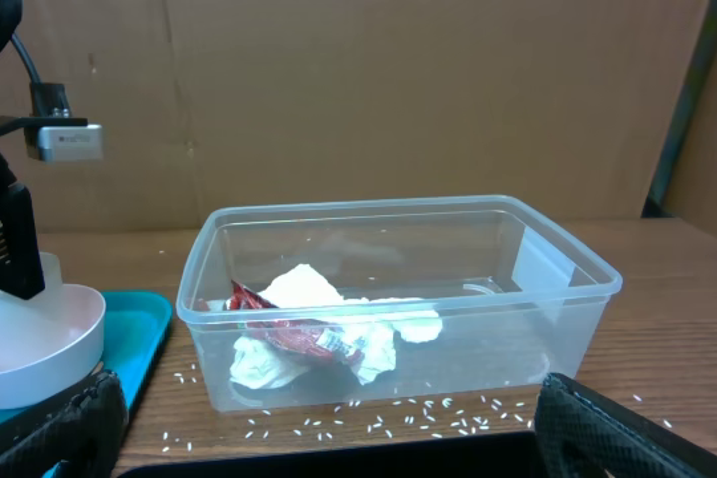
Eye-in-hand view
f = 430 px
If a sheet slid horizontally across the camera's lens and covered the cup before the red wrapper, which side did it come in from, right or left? left
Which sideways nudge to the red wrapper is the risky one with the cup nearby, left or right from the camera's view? left
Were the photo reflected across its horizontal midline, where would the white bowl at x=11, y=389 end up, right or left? left
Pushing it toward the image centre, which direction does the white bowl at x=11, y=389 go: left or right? right
